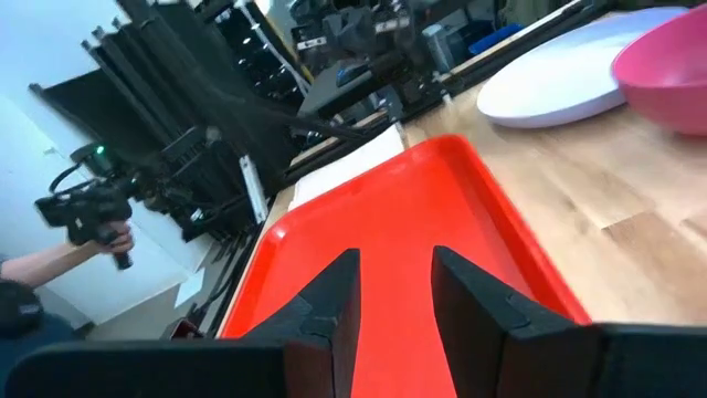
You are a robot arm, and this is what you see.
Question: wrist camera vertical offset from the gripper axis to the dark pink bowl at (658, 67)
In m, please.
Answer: 0.055 up

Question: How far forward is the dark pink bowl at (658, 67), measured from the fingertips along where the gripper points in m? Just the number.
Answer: 0.263

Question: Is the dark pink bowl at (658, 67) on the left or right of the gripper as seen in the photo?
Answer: right

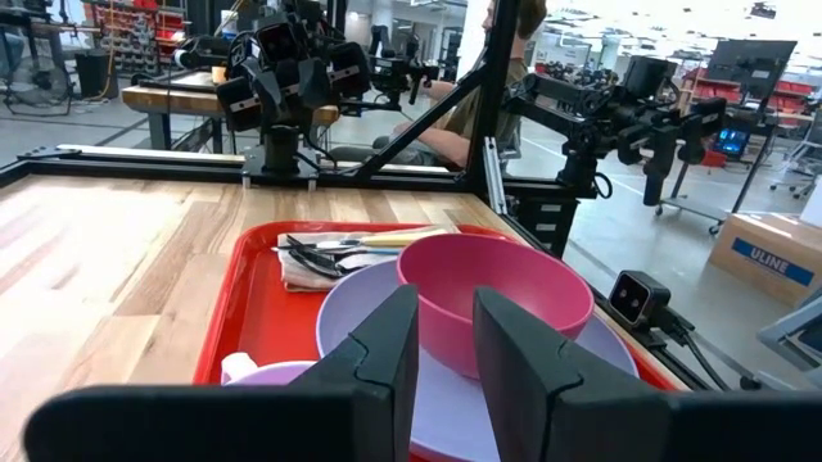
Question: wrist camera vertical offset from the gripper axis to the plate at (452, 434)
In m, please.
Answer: 0.164 down

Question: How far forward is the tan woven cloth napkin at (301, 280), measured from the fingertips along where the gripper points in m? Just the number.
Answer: 0.285

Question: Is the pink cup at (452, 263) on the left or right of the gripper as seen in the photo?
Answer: right

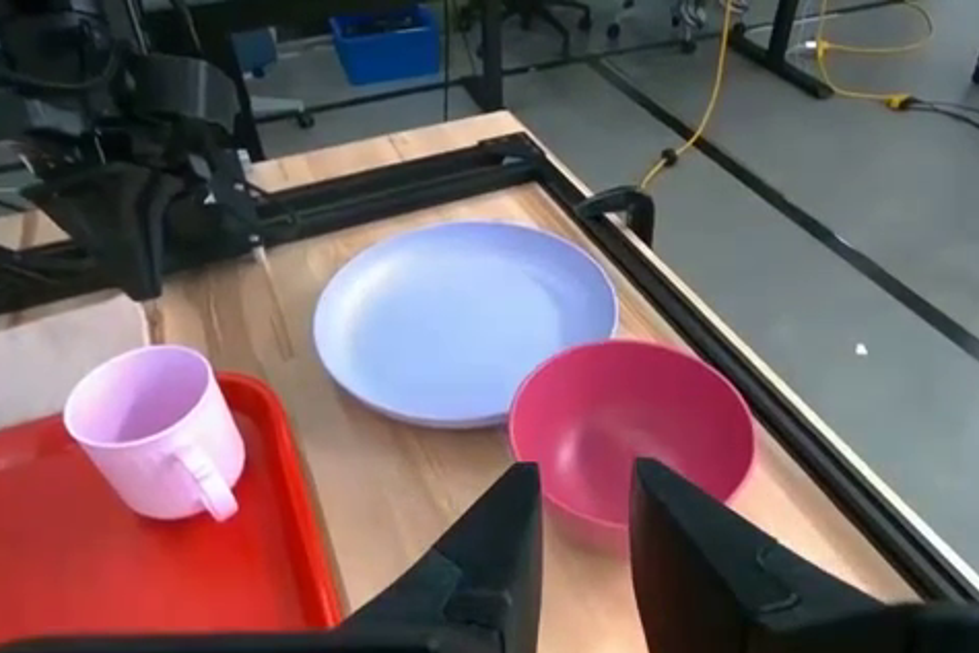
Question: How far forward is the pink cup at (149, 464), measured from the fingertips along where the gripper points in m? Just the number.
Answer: 0.259

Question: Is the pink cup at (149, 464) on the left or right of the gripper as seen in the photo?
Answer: left

